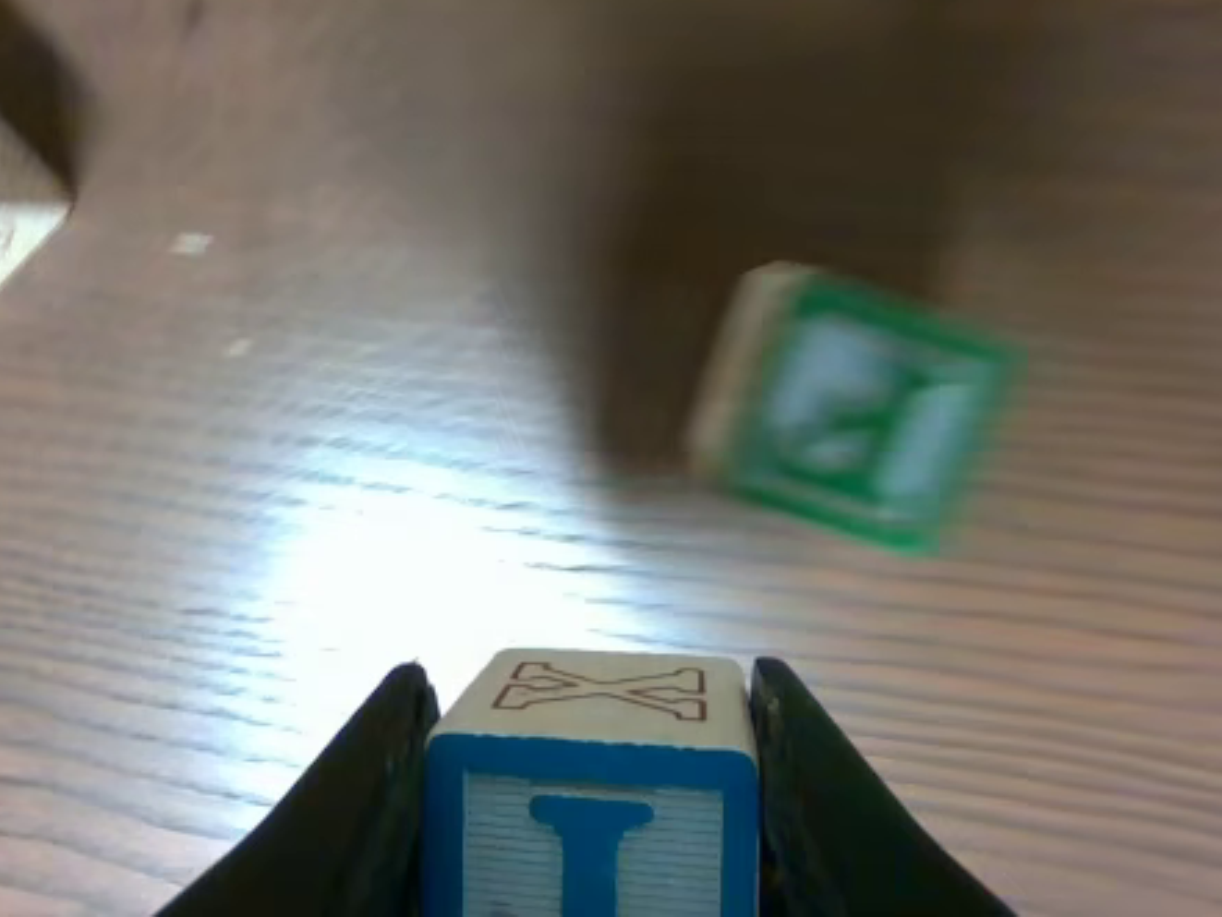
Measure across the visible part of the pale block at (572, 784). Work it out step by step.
Physical size: about 2.8 cm
Edge pixels: (428, 784), (755, 784)
Apparent size = 755 - 428 = 327 px
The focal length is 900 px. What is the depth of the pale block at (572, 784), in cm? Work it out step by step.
Depth = focal length * physical size / apparent size = 900 * 2.8 / 327 = 7.7 cm
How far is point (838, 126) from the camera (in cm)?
13.5
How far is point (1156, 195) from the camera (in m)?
0.13
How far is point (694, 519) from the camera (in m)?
0.15
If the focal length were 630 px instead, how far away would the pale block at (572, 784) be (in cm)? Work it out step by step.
Depth = focal length * physical size / apparent size = 630 * 2.8 / 327 = 5.4 cm
